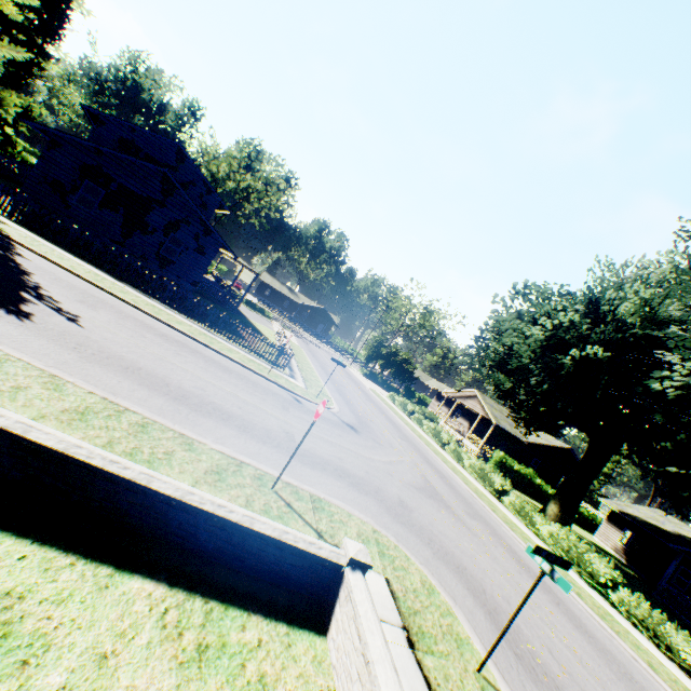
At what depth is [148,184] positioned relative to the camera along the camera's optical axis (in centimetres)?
2145

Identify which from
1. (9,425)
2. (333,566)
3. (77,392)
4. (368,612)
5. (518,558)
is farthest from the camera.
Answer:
(518,558)

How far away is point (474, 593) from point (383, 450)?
850 centimetres

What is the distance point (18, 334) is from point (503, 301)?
83.4 feet

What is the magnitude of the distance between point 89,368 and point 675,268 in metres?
32.0

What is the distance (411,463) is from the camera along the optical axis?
1816cm

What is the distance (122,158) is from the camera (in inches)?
805

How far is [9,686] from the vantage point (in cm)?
279

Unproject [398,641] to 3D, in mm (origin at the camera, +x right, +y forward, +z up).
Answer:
(868, 5609, -4812)

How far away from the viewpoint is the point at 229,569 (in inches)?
196

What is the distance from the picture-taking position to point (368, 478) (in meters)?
12.1

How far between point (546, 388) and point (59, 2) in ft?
180

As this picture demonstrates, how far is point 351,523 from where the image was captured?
328 inches

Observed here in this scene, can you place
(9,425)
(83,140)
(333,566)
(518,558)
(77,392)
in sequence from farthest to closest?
(83,140) → (518,558) → (77,392) → (333,566) → (9,425)

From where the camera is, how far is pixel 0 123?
3375 centimetres

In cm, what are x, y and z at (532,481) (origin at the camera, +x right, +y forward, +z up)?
(1930, 3559, -1396)

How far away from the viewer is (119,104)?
7562cm

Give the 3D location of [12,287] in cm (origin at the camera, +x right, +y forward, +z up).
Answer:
(-932, 967, 162)

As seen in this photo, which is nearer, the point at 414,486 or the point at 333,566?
the point at 333,566

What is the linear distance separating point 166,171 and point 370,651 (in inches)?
987

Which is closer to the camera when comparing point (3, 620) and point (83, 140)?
point (3, 620)

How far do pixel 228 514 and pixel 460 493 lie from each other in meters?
16.4

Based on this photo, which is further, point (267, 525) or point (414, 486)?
point (414, 486)
